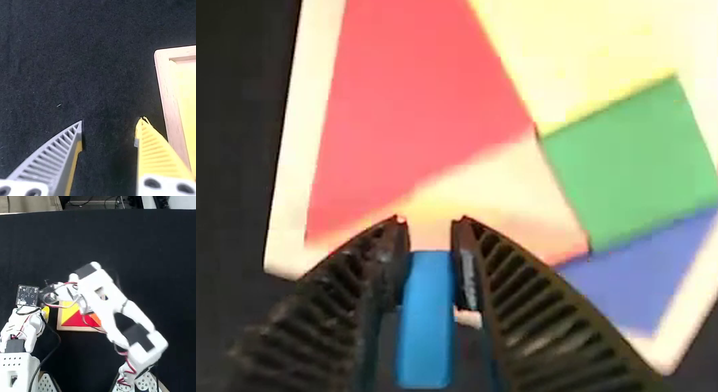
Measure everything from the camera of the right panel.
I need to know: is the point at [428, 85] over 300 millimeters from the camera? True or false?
False.
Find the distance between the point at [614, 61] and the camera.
Its depth is about 14.2 centimeters.
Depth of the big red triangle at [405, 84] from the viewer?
14.5 centimeters from the camera.
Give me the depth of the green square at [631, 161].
Close to 15.4 centimeters.
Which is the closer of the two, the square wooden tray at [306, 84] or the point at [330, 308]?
The point at [330, 308], by the look of it.
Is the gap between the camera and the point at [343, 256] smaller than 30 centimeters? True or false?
True.
